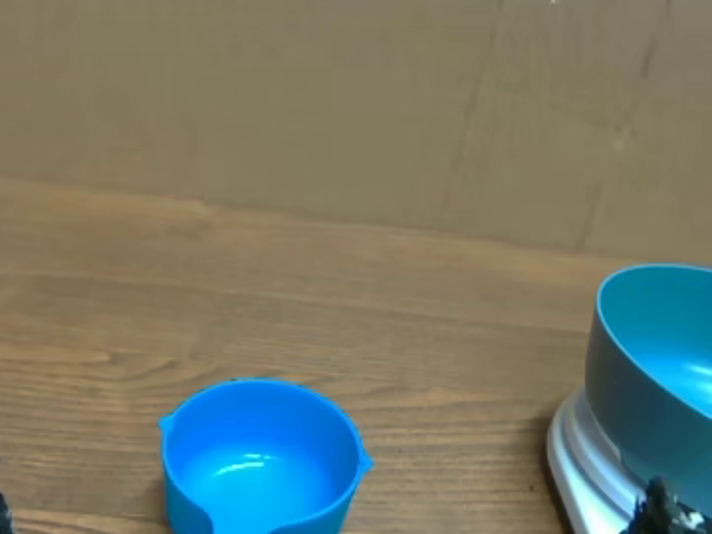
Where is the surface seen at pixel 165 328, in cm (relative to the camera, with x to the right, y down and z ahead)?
(-12.5, 4.1, 41.9)

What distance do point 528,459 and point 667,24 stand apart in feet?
1.356

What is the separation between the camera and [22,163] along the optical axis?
0.592 m

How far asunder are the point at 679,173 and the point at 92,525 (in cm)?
59.4

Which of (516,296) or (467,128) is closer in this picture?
(516,296)

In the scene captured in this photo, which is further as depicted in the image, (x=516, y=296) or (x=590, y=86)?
(x=590, y=86)

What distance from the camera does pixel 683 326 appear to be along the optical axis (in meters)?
0.385

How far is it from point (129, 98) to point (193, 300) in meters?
0.226

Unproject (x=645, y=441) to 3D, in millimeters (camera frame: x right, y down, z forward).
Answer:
(127, 77, 282)

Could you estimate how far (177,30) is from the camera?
1.799 ft

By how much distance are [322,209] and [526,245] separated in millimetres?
204

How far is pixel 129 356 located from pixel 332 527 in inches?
7.34

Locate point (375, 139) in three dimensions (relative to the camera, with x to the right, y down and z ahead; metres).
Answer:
(0.018, -0.116, 0.601)

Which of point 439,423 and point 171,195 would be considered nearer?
point 439,423

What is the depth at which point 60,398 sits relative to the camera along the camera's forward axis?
0.343 m

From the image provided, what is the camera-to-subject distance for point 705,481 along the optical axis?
0.876 ft

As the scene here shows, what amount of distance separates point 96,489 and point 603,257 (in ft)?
1.721

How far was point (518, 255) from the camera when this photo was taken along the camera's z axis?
620mm

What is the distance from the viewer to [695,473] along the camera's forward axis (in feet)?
0.880

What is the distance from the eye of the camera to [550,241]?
2.161ft

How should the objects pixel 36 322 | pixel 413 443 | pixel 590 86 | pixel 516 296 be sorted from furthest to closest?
pixel 590 86 > pixel 516 296 > pixel 36 322 > pixel 413 443

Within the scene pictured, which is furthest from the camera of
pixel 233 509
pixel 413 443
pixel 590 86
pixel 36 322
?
pixel 590 86

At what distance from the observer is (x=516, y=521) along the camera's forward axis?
0.323 meters
